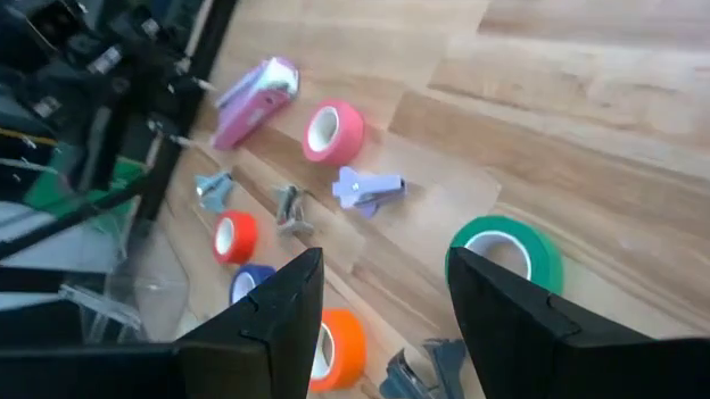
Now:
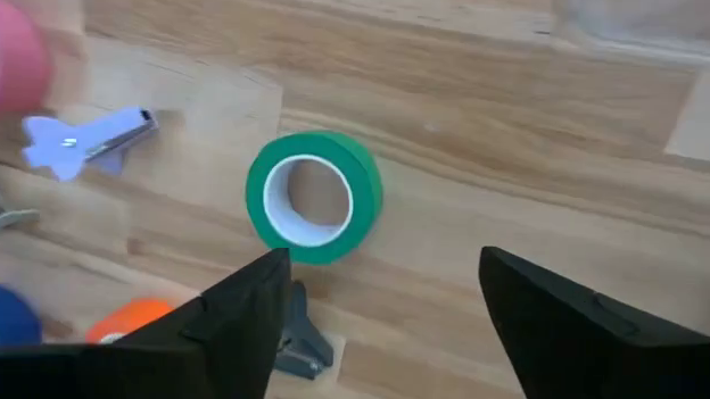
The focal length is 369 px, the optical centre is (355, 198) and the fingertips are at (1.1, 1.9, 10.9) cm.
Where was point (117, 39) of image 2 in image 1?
[405, 136]
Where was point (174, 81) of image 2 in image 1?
[428, 167]
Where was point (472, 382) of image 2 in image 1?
out of view
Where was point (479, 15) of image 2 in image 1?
[697, 159]
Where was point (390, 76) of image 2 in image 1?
[596, 195]
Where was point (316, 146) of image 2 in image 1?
[514, 227]
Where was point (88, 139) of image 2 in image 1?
[366, 187]
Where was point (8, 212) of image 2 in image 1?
[302, 221]
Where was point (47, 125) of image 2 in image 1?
[349, 173]
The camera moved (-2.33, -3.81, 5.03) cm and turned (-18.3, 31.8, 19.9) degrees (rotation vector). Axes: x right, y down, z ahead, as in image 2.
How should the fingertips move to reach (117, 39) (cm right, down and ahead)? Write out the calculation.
Same point in image 1: (405, 136)
Lens distortion: small, but the point shifts too little to triangulate reliably
Depth ≈ 19.4 cm
Right of the camera ≈ -12.7 cm
Down from the camera ≈ -8.5 cm
From the fingertips = (right, down, depth) - fingertips = (-12.7, -8.5, 19.4) - (1.1, 1.9, 10.9) = (-13.8, -10.4, 8.5) cm
Would the fingertips close on that exact spot? no
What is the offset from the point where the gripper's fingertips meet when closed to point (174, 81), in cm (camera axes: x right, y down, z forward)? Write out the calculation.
Same point in image 1: (428, 167)
Lens distortion: small
Corrected for the turn = (428, 167) rotated by (18.3, -31.8, -19.9) degrees = (174, 46)
Disparity in y = 46 - 81 = -35 px
Pixels from centre = 46 - 198 = -152 px
Depth = (focal length * move down - pixels from centre * move ahead) / disparity = (369 * (-3.81) - (-152) * 5.03) / (-35) = (-1405.89 - (-764.56)) / (-35) = -641.33 / (-35) = 18.3 cm
Right of the camera = (x - centre x) * depth / focal length = (174 - 355) * 18.3 / 369 = -9.0 cm
Down from the camera = (y - centre y) * depth / focal length = (81 - 198) * 18.3 / 369 = -5.8 cm
From the fingertips = (right, down, depth) - fingertips = (-9.0, -5.8, 18.3) - (1.1, 1.9, 10.9) = (-10.1, -7.7, 7.4) cm
Would the fingertips close on that exact spot? no
